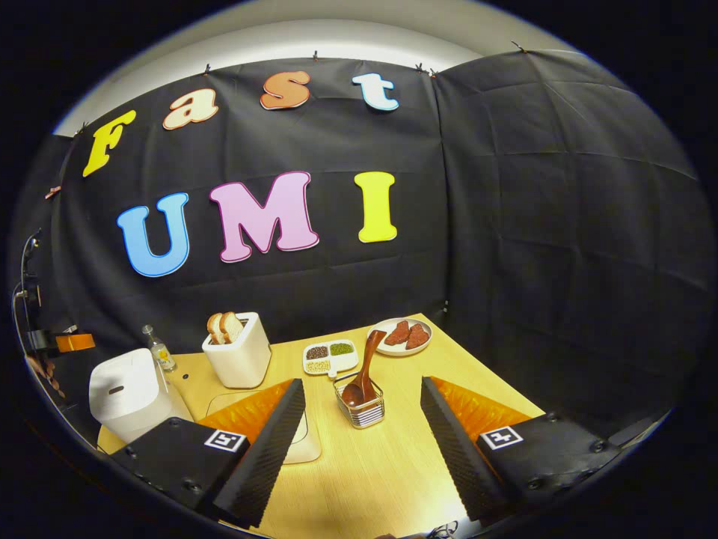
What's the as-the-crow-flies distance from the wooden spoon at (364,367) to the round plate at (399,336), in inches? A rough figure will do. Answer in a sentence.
From the wooden spoon at (364,367) to the round plate at (399,336) it is 12 inches.
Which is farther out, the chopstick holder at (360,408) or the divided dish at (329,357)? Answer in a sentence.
As for the chopstick holder at (360,408) and the divided dish at (329,357), the farther away is the divided dish.
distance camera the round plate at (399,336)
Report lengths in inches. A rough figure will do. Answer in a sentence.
The distance between the lens and the round plate at (399,336) is 28 inches.
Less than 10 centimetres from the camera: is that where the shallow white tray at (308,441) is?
no
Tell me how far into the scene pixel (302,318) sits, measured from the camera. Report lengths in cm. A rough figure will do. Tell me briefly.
The camera sees pixel (302,318) at a depth of 89 centimetres.
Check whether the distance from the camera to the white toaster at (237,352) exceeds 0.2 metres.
yes
